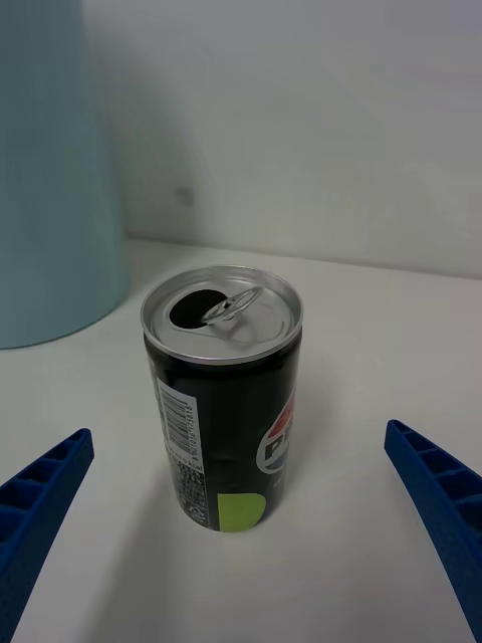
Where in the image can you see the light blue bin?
(55, 171)

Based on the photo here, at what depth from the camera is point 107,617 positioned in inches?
5.71

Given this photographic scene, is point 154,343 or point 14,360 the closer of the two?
point 154,343

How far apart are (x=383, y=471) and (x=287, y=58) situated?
286 millimetres

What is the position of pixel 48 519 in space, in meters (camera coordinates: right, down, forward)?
(-0.050, 0.052, 0.104)

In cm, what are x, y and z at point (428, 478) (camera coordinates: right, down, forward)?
(5.3, 4.3, 10.8)

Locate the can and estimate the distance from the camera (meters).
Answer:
(223, 396), 0.117 meters

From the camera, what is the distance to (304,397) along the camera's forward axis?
23.4 centimetres

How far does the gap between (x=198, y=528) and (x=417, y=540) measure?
0.308 feet

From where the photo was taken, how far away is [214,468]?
0.139m

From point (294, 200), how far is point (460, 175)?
131mm

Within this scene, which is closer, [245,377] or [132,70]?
[245,377]

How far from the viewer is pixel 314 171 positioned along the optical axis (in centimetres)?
32.9

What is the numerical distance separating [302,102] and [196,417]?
275mm

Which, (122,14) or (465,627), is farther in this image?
(122,14)

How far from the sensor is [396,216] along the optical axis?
334mm

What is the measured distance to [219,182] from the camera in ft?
1.161

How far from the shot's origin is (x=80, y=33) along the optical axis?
0.223m

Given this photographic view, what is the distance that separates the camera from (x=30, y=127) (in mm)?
207
